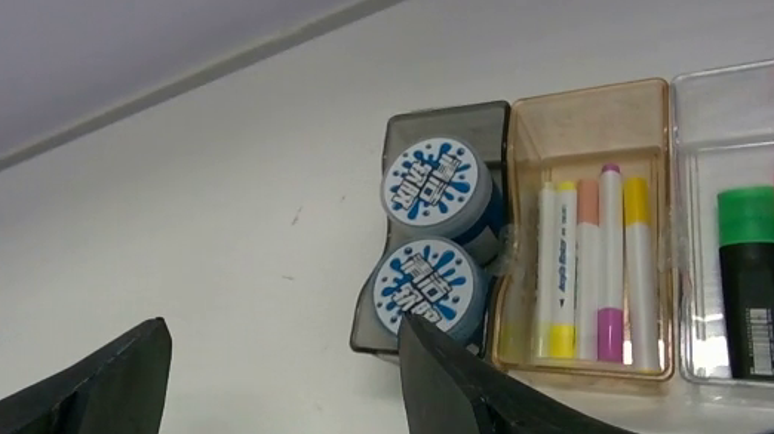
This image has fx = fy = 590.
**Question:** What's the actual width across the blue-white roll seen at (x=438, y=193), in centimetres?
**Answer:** About 7.4 cm

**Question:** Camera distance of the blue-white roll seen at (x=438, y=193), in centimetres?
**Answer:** About 33.6 cm

